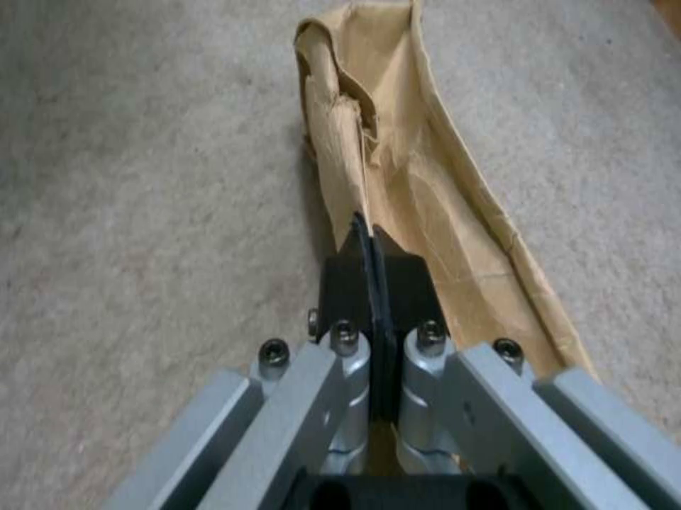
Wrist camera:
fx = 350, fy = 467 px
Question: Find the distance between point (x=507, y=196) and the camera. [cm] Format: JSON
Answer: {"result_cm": 23.8}

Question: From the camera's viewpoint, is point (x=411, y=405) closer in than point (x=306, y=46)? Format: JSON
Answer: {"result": true}

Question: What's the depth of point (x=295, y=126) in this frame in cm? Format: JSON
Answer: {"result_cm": 18.0}

